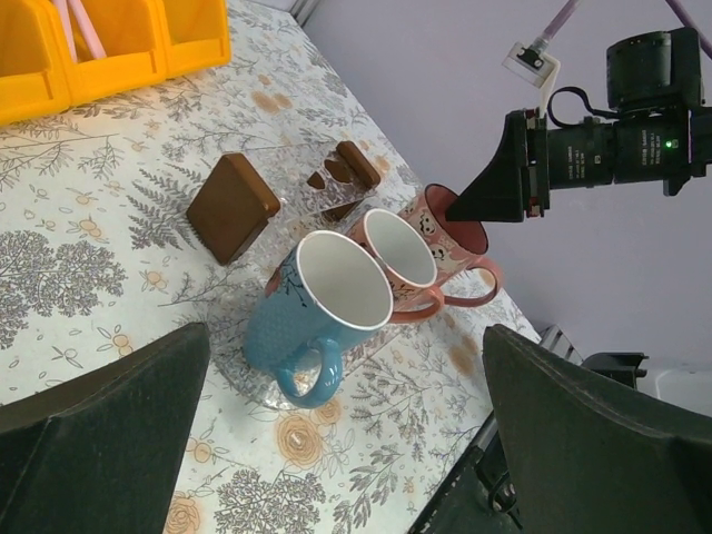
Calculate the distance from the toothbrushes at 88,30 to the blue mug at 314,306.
35.3 centimeters.
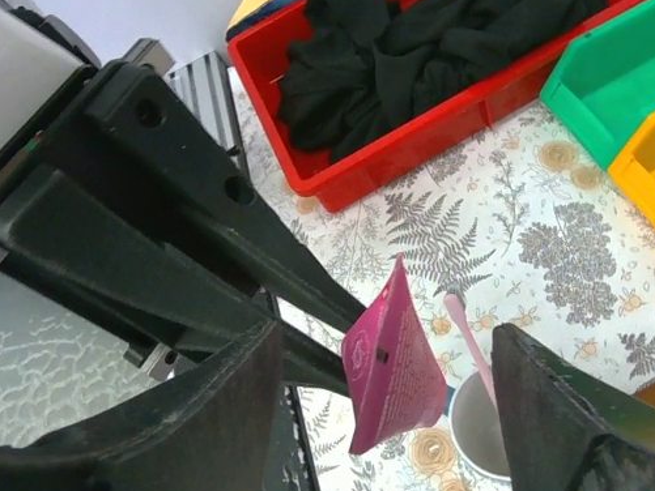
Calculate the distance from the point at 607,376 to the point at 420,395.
37.6 centimeters.
